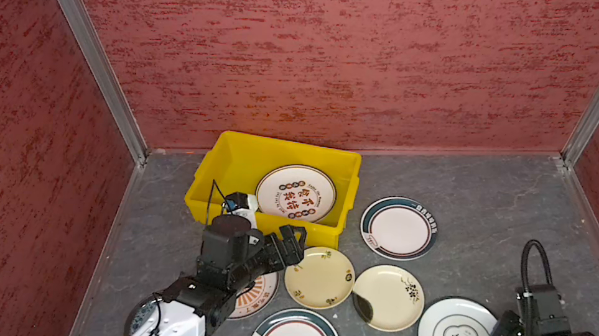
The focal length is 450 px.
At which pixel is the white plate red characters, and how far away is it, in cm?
(295, 192), 113.0 cm
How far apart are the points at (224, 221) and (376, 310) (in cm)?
43.1
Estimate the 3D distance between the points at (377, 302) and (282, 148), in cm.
49.1
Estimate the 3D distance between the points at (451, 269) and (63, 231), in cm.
83.6
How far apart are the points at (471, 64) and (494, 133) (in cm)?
24.7
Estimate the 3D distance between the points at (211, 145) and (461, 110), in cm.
64.6
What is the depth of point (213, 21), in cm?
98.1
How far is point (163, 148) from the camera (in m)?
1.277
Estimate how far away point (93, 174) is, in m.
1.053
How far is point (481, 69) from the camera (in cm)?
107.8
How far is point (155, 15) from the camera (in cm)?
97.3
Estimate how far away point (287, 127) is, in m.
1.219
